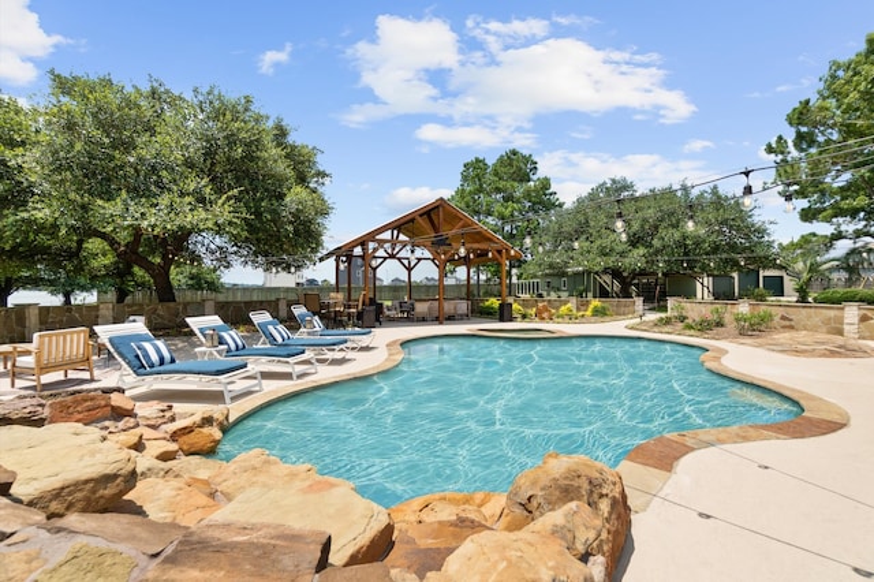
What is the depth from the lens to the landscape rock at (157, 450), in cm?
428.9
